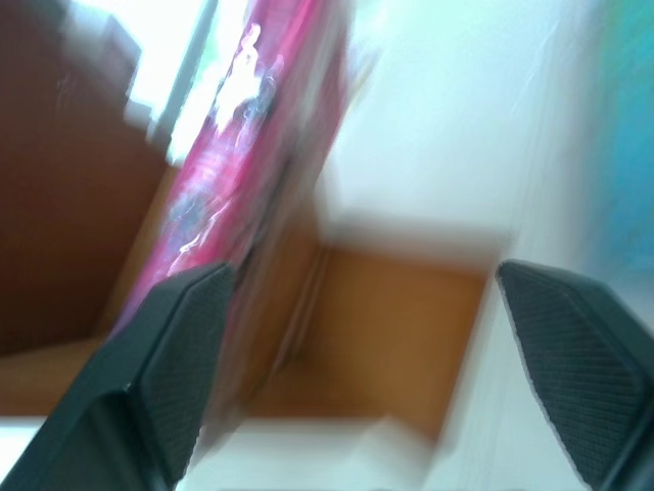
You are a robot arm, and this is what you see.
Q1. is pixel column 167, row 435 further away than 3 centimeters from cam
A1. yep

